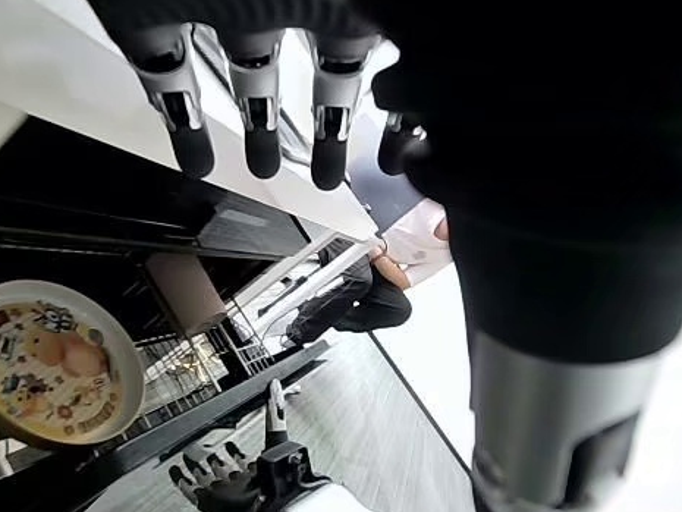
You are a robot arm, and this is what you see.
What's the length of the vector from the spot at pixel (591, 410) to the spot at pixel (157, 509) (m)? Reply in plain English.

The spot at pixel (591, 410) and the spot at pixel (157, 509) are 1.114 metres apart.

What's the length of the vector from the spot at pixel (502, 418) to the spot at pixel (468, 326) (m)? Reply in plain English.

The spot at pixel (502, 418) and the spot at pixel (468, 326) are 0.017 metres apart.

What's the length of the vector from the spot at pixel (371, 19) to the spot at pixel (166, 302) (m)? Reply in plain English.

The spot at pixel (371, 19) and the spot at pixel (166, 302) are 0.597 metres apart.

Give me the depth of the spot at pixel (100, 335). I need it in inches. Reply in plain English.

Relative to the camera, the spot at pixel (100, 335) sits at a depth of 21.2 inches.

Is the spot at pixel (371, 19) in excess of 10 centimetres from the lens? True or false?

False

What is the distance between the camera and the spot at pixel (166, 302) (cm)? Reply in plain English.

Along the camera's viewing axis, the spot at pixel (166, 302) is 60.1 centimetres out.

